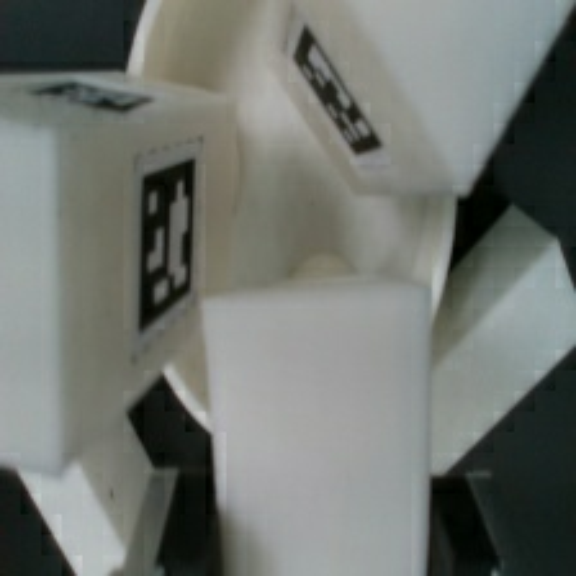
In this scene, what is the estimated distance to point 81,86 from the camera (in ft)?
0.300

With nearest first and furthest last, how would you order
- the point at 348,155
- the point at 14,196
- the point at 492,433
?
the point at 14,196
the point at 348,155
the point at 492,433

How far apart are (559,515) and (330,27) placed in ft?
0.544

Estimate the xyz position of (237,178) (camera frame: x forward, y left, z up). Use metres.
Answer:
(0.137, 0.018, 0.020)

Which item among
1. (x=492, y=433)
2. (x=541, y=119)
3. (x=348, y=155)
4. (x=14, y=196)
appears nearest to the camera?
(x=14, y=196)

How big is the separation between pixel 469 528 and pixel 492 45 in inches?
1.86

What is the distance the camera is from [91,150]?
0.221 ft

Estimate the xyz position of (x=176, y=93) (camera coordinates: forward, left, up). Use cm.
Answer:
(10.5, 3.0, 2.8)

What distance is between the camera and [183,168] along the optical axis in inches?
3.76

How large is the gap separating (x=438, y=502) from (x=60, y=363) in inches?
2.72

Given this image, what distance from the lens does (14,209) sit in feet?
0.204

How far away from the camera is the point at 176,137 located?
9.1 centimetres

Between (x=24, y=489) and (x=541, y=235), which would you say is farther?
(x=24, y=489)

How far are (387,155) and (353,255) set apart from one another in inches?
2.67

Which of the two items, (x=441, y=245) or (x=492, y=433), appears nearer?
(x=441, y=245)

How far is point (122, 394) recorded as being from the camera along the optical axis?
8.5 centimetres

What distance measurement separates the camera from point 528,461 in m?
0.165

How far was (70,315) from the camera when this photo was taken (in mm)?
68

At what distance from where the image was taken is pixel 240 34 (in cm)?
13.5

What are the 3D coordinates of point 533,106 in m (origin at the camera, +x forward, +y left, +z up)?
(0.143, -0.084, 0.035)

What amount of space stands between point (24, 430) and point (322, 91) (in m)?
0.069

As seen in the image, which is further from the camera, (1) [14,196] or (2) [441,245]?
(2) [441,245]

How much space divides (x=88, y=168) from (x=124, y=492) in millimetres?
108
